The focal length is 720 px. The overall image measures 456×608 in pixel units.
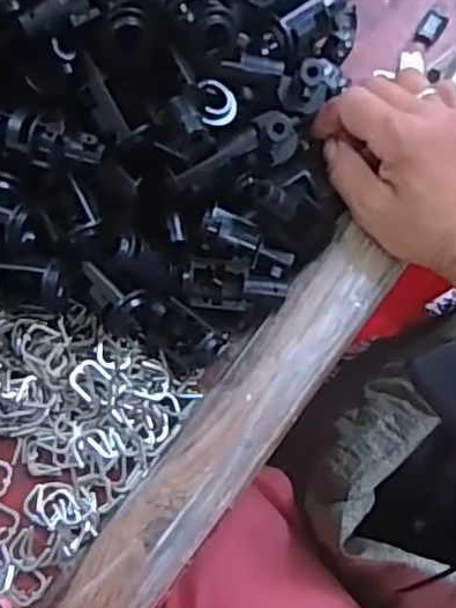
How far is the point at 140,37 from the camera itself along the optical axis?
1.120 feet

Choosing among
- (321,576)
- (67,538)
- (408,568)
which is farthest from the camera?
(321,576)

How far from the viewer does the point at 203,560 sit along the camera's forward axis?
47.0 centimetres

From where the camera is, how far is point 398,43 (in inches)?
18.06

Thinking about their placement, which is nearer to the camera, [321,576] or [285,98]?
[285,98]

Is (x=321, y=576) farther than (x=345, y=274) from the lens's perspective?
Yes

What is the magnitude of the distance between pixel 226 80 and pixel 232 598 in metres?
0.314

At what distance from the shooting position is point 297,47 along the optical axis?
0.398 m

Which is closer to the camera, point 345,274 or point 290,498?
point 345,274

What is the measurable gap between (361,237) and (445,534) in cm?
33.5

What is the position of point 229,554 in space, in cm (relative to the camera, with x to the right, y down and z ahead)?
(0.1, 16.6, 46.4)

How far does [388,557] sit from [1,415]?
0.257 meters

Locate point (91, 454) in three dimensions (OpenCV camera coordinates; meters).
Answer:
(-0.070, 0.077, 0.361)

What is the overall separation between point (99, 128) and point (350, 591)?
1.170ft

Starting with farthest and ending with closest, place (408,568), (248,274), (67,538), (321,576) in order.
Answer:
1. (321,576)
2. (408,568)
3. (248,274)
4. (67,538)

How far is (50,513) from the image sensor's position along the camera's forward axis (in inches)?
13.89

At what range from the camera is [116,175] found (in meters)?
0.364

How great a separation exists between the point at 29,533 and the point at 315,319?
7.30 inches

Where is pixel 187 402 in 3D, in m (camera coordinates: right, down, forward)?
(-0.021, 0.052, 0.374)

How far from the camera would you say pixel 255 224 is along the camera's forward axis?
392mm

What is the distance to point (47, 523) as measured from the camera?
35.1 cm

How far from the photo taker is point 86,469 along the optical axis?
1.182 feet

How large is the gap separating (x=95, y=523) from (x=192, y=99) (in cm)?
20.9
